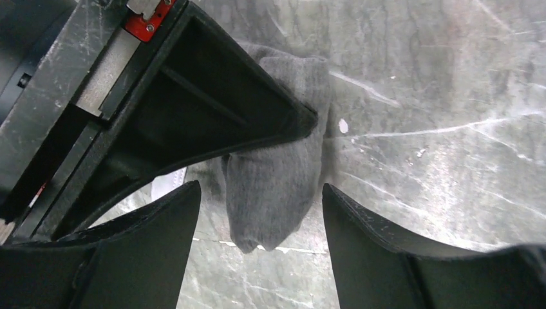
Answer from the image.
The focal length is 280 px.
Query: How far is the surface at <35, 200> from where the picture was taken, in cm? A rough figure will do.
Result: 9 centimetres.
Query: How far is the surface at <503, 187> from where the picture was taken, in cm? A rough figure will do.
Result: 15 centimetres.
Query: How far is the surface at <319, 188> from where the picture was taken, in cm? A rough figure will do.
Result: 18 centimetres.
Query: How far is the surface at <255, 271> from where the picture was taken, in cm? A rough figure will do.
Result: 20 centimetres.
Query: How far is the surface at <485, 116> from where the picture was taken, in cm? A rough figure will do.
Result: 15 centimetres.
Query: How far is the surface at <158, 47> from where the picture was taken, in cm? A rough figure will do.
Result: 9 centimetres.
